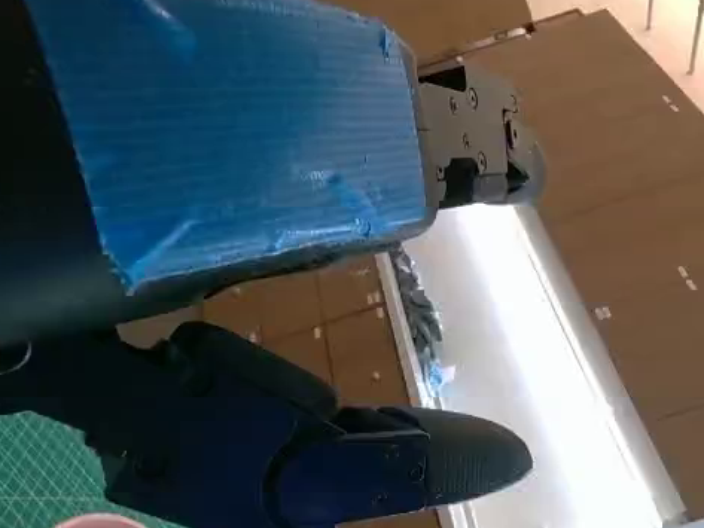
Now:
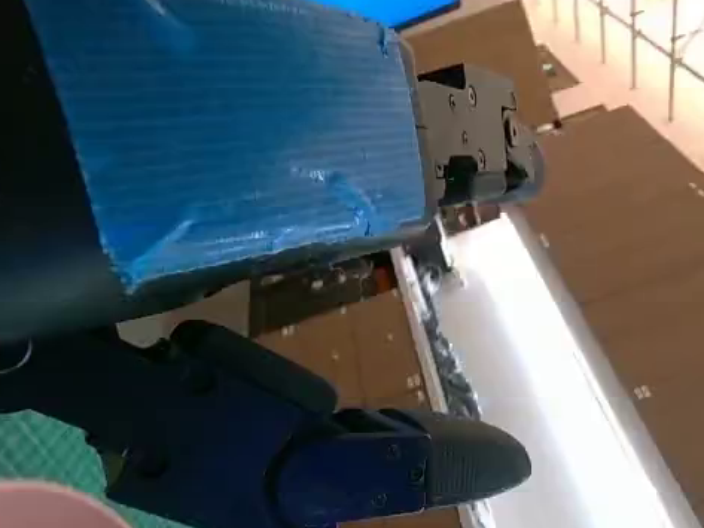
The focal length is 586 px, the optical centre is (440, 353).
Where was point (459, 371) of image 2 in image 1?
[421, 288]
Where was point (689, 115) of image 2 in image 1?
[668, 23]
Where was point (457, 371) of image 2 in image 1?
[419, 288]
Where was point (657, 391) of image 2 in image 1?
[618, 312]
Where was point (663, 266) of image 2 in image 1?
[631, 185]
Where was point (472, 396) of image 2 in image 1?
[434, 314]
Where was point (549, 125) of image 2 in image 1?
[522, 30]
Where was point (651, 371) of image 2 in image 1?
[613, 290]
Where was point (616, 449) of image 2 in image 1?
[576, 369]
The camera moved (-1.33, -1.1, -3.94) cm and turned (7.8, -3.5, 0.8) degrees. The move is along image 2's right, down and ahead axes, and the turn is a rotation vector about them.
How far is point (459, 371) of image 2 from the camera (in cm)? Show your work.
In image 1: (421, 288)
Lens distortion: small
Without the rotation = (421, 288) rotated by (-7.8, 3.5, -0.8) degrees = (457, 368)
Disparity in y = 368 - 371 = -3 px, too small to triangulate
Depth ≈ 281.0 cm
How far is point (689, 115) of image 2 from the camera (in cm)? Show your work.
In image 1: (668, 23)
Lens distortion: small
Without the rotation = (668, 23) rotated by (-7.8, 3.5, -0.8) degrees = (690, 111)
Disparity in y = 111 - 115 = -4 px, too small to triangulate
Depth ≈ 372.6 cm
